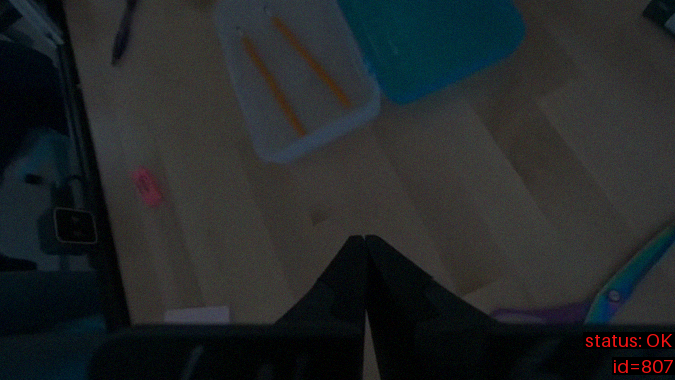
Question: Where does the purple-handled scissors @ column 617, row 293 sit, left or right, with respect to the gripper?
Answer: Right

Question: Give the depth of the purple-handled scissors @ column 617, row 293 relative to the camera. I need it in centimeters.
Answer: 24.6 cm

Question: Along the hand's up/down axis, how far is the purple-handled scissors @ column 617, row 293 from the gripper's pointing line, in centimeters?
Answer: Down 10.2 cm

